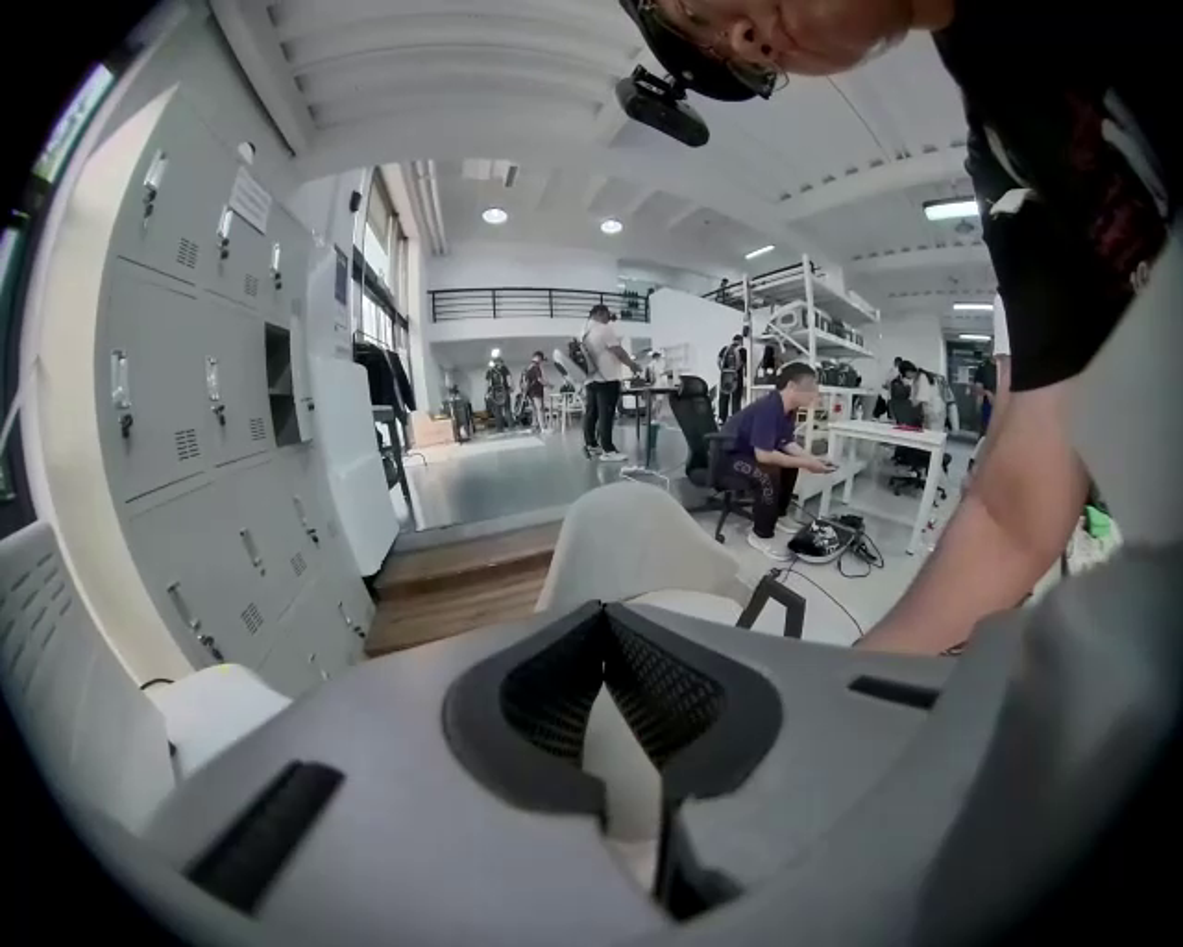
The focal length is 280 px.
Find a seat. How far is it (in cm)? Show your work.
Position in the image: (692, 405)
Opposite edges: (679, 387), (730, 512)
Size in pixels = √((730 − 679)² + (512 − 387)²) = 135 px
Real size ≈ 98.9 cm
Depth = focal length × real size / size in pixels = 280 × 98.9 / 135 = 205.1 cm
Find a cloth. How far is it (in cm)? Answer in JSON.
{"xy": [762, 426], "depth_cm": 149.5}
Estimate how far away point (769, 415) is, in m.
1.477
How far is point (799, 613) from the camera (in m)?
0.404
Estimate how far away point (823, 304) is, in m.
1.865
